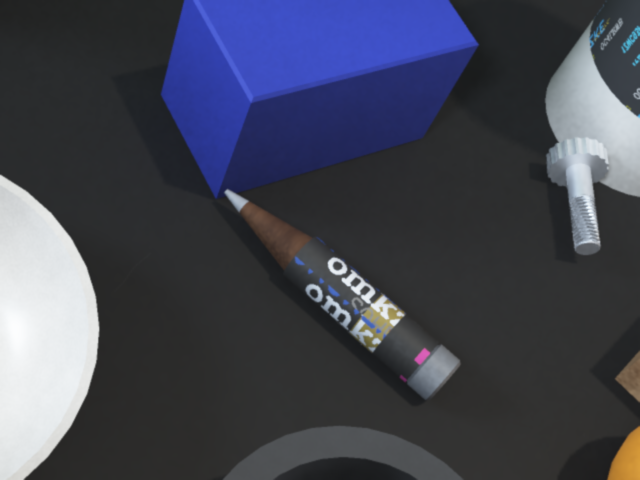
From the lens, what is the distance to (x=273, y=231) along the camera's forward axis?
14.94 inches

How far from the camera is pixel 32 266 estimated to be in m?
0.344

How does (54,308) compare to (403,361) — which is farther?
(403,361)

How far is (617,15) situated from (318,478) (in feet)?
0.704

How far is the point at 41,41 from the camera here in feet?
1.348

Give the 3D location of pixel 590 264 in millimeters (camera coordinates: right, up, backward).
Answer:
(106, -10, -429)

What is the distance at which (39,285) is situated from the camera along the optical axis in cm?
34.2

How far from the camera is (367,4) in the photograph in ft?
1.257

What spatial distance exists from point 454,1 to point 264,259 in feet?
0.551

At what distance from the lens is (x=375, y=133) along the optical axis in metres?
0.412

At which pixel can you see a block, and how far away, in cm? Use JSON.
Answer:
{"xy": [307, 81], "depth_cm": 35.7}

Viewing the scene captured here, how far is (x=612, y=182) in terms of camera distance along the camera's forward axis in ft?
1.478

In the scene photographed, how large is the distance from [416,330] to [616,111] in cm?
12.9

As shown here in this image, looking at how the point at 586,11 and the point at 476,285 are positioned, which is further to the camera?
the point at 586,11

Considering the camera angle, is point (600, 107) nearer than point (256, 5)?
No

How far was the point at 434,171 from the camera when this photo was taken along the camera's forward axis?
1.415ft

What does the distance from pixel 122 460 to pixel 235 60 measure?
0.132 meters

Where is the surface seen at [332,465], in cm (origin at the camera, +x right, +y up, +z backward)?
(0.4, -6.4, -31.1)
